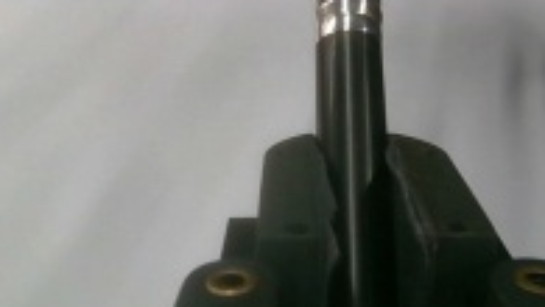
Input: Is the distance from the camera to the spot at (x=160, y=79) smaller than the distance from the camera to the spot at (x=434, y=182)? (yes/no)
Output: No.
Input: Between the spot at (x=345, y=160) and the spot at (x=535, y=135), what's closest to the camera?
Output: spot at (x=345, y=160)
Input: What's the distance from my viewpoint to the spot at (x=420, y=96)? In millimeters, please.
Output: 329
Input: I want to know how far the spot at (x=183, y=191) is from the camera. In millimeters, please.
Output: 271
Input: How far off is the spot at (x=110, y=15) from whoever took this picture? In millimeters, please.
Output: 358
